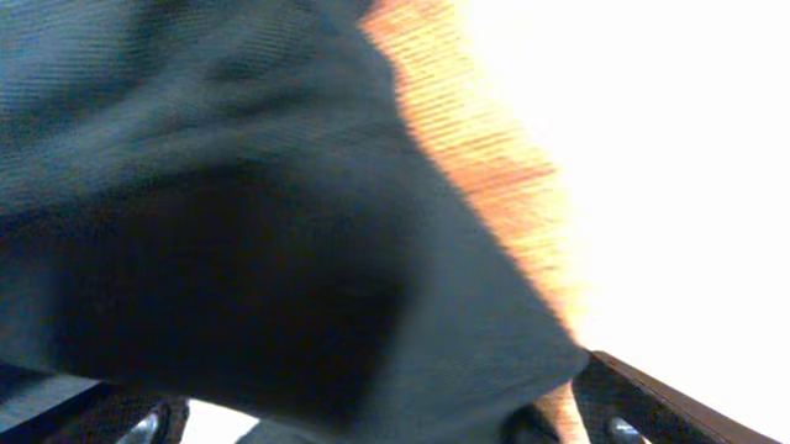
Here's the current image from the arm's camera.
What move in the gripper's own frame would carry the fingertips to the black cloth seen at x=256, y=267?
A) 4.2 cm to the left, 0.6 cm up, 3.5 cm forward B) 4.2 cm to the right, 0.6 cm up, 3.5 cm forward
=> A) 4.2 cm to the left, 0.6 cm up, 3.5 cm forward
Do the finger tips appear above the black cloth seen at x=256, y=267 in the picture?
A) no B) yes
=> A) no
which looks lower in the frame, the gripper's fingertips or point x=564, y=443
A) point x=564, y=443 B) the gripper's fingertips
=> A) point x=564, y=443
